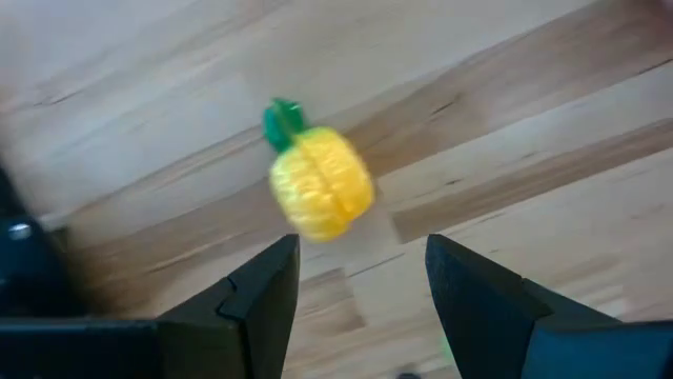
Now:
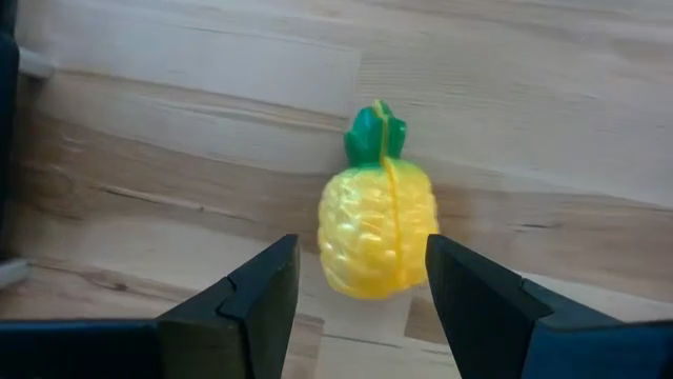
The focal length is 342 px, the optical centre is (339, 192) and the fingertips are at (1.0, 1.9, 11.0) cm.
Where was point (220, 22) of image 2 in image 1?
[143, 115]
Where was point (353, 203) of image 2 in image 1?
[286, 181]
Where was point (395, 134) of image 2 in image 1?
[293, 114]
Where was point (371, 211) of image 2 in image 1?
[300, 178]
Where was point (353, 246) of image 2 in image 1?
[304, 207]
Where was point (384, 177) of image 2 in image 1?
[298, 150]
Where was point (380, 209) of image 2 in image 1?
[305, 173]
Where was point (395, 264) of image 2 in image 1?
[335, 201]
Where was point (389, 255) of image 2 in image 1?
[327, 198]
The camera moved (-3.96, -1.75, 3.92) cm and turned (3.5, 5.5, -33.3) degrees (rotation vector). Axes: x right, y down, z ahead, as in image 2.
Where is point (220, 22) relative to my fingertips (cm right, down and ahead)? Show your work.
In image 1: (143, 115)
Lens distortion: small
Corrected for the turn = (143, 115) rotated by (-3.5, -5.5, 33.3) degrees = (176, 25)
Shift in x = 176 - 220 = -44 px
Pixels from centre = 176 - 339 = -163 px
Depth = (focal length × move right - pixels from centre × move ahead) / shift = (342 × (-3.96) - (-163) × 3.92) / (-44) = (-1354.32 - (-638.96)) / (-44) = -715.36 / (-44) = 16.3 cm
Right of the camera = (x - centre x) × depth / focal length = (220 - 339) × 16.3 / 342 = -5.7 cm
Down from the camera = (y - centre y) × depth / focal length = (22 - 192) × 16.3 / 342 = -8.1 cm
From the fingertips = (right, down, depth) - fingertips = (-5.7, -8.1, 16.3) - (1.0, 1.9, 11.0) = (-6.7, -10.0, 5.3) cm
Would closing now pinch that exact spot? no
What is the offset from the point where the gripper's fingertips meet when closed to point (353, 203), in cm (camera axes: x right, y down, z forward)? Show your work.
In image 1: (286, 181)
Lens distortion: small
Corrected for the turn = (286, 181) rotated by (-3.5, -5.5, 33.3) degrees = (263, 164)
Shift in x = 263 - 353 = -90 px
Pixels from centre = 263 - 339 = -76 px
Depth = (focal length × move right - pixels from centre × move ahead) / shift = (342 × (-3.96) - (-76) × 3.92) / (-90) = (-1354.32 - (-297.92)) / (-90) = -1056.4 / (-90) = 11.7 cm
Right of the camera = (x - centre x) × depth / focal length = (353 - 339) × 11.7 / 342 = 0.5 cm
Down from the camera = (y - centre y) × depth / focal length = (203 - 192) × 11.7 / 342 = 0.4 cm
From the fingertips = (right, down, depth) - fingertips = (0.5, 0.4, 11.7) - (1.0, 1.9, 11.0) = (-0.5, -1.5, 0.7) cm
Would closing now pinch that exact spot? maybe
